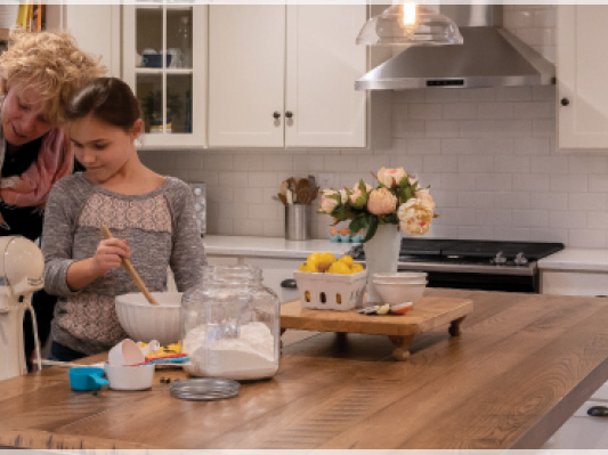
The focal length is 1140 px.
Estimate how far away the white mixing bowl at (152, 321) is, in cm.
242.2
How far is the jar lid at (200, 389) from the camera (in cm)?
200.6
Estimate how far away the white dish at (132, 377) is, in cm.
204.5
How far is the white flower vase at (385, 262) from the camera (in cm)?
269.9
